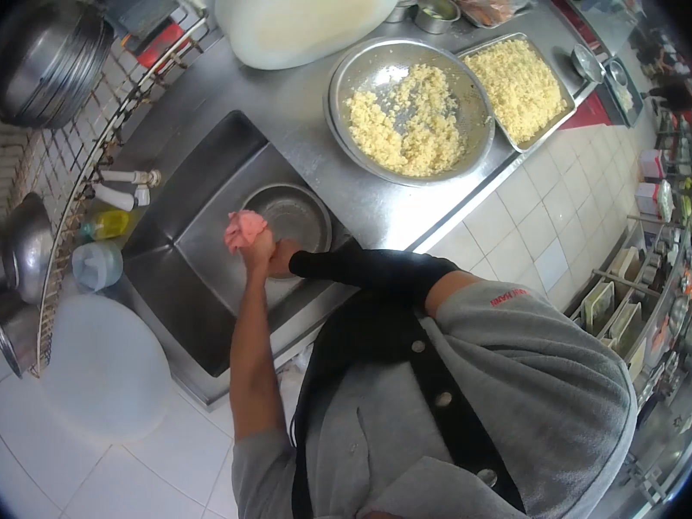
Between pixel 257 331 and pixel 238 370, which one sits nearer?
pixel 238 370

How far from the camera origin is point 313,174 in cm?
59.4

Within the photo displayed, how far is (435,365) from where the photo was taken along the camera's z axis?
0.731 ft

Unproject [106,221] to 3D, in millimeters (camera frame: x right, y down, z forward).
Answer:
(-685, -117, 526)

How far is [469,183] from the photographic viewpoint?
1.996ft

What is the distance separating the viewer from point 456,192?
61.0cm

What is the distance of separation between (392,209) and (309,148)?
0.24m

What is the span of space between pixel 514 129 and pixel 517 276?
1.30 meters

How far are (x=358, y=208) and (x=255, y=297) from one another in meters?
0.30

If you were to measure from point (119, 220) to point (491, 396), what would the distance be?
0.90m

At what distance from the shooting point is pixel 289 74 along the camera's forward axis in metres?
0.55

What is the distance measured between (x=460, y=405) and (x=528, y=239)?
5.816 ft

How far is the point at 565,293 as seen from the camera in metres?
1.58

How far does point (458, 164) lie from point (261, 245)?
0.46 metres

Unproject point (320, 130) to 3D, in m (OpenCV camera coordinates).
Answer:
(-0.057, -0.304, 0.571)

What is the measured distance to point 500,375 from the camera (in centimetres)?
15.9

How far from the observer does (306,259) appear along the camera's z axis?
0.56 m

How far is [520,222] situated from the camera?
4.889 feet

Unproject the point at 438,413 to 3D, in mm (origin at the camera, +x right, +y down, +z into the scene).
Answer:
(72, 118, 171)
